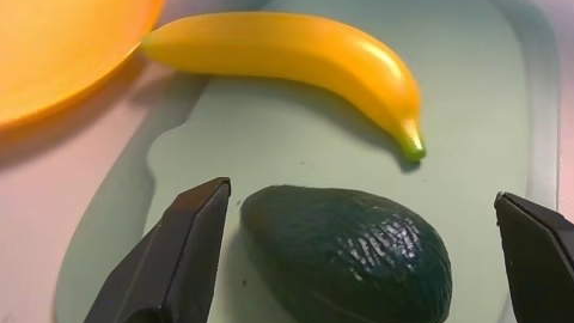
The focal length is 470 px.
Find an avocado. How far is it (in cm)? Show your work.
Location: (348, 264)
Edges: (257, 265), (451, 277)
Span in pixels = √((451 − 257)² + (277 − 265)²) = 194 px
True span ≈ 7.4 cm
Depth = focal length × true span / span in pixels = 470 × 7.4 / 194 = 17.9 cm
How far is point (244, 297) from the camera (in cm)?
21.1
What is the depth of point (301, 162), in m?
0.252
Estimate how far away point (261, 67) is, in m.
0.271
